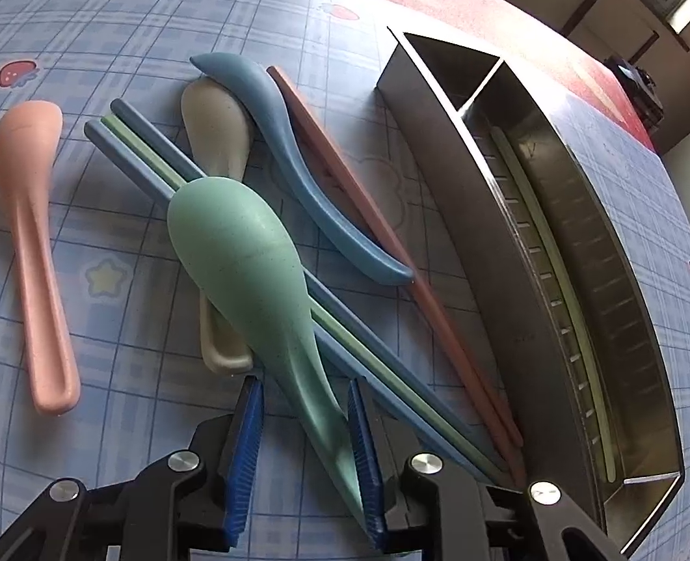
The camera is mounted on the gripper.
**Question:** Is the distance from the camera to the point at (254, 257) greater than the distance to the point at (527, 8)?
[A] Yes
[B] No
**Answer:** [B] No

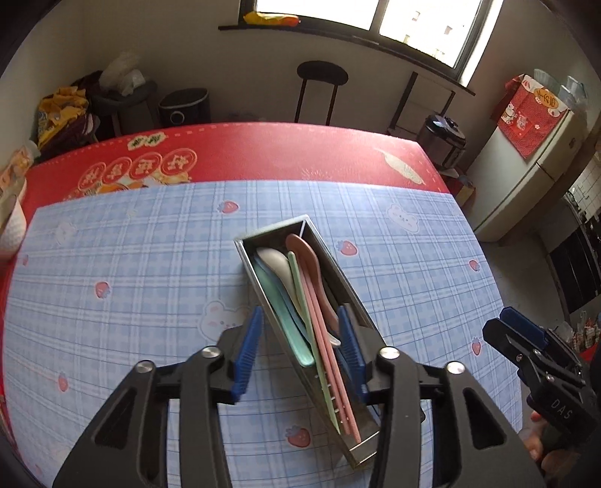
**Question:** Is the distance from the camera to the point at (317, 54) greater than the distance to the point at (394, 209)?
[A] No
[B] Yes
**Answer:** [B] Yes

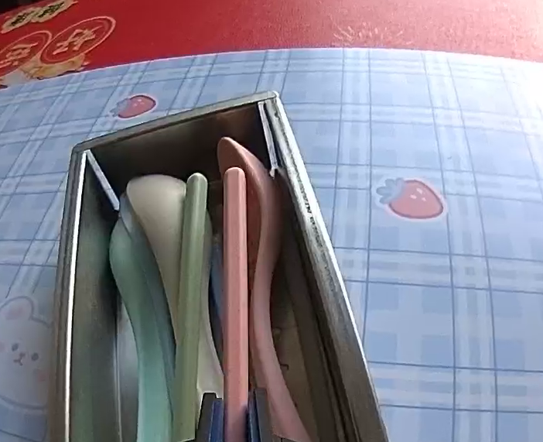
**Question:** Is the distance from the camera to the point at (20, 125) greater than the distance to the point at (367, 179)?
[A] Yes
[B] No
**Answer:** [A] Yes

